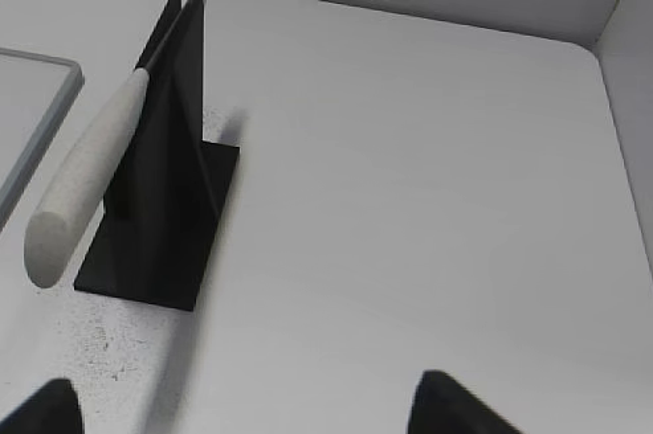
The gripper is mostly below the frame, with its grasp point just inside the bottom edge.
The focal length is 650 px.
Approach-axis distance from fingertips to the black stand at pixel (163, 199), please. Answer in cm. Answer in a sentence.
=> The remaining forward travel before the fingers are even with the black stand at pixel (163, 199) is 29.2 cm.
is the black stand at pixel (163, 199) on the gripper's right side
=> No
